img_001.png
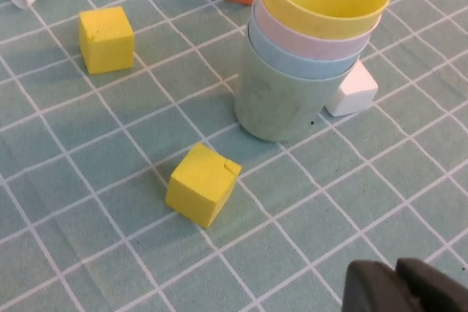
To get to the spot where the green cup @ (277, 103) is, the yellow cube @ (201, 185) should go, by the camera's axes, 5.3 cm right, 5.4 cm up and 2.2 cm forward.
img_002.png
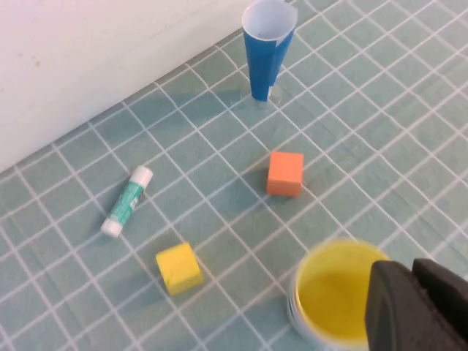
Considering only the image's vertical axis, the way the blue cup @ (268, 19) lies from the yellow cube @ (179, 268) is up.
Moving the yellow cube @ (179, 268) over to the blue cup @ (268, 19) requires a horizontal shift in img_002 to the right.
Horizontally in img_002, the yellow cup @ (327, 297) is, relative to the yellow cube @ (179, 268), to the right.
